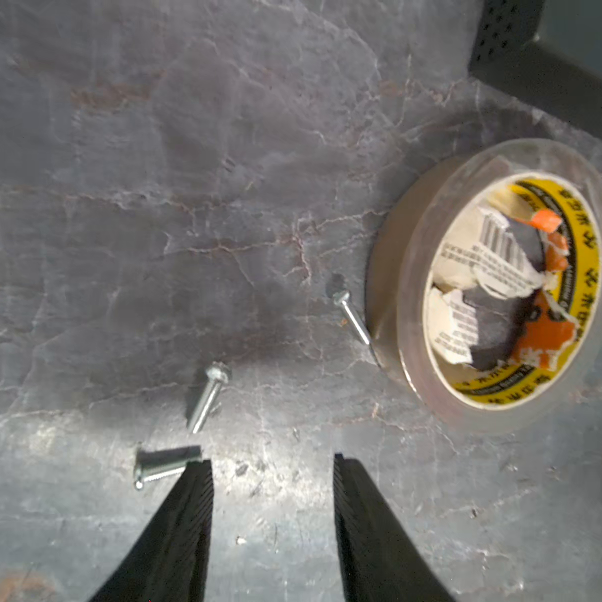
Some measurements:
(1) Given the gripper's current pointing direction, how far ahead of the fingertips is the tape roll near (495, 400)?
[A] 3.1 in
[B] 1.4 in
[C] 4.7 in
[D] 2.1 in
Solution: B
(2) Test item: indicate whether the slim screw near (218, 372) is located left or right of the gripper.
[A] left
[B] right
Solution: A
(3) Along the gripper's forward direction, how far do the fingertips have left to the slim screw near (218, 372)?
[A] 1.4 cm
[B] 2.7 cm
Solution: B
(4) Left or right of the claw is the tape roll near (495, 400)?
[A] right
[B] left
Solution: A
